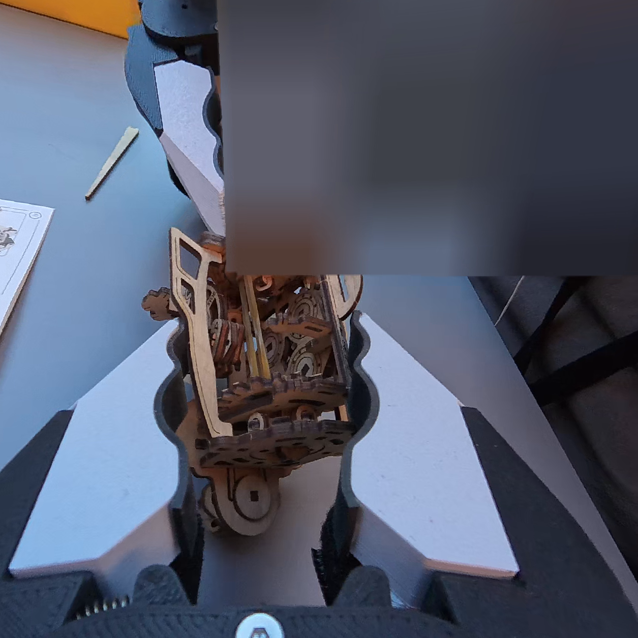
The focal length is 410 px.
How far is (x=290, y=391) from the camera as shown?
115 millimetres

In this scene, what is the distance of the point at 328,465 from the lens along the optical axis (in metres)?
0.189

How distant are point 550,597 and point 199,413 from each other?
8.8 centimetres

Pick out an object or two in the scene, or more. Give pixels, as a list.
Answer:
- wooden model [265,373]

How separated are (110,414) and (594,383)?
26.1cm

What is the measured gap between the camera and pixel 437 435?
0.282ft

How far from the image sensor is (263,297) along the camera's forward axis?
0.156 meters

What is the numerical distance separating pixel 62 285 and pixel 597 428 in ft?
0.993

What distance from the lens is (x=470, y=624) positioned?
5.4 centimetres

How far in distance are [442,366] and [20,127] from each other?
33.4 cm

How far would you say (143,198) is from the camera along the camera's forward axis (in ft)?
0.903

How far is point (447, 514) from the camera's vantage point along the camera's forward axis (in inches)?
2.72

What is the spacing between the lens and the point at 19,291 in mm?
189

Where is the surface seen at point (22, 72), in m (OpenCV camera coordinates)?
(-0.247, -0.201, 0.331)

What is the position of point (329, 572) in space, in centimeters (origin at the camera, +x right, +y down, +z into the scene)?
(0.3, 10.2, 15.5)
